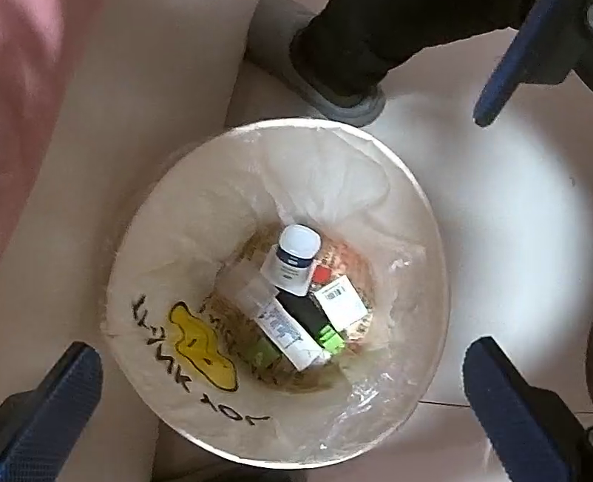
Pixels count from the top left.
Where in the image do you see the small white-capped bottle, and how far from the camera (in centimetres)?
x=294, y=258, 52.2 centimeters
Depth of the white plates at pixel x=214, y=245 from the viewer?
white plates not found
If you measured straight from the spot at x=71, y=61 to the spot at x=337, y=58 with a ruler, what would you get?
41.9 centimeters
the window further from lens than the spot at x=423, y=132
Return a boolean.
no window in view
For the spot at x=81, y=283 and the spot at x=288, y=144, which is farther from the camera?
the spot at x=288, y=144
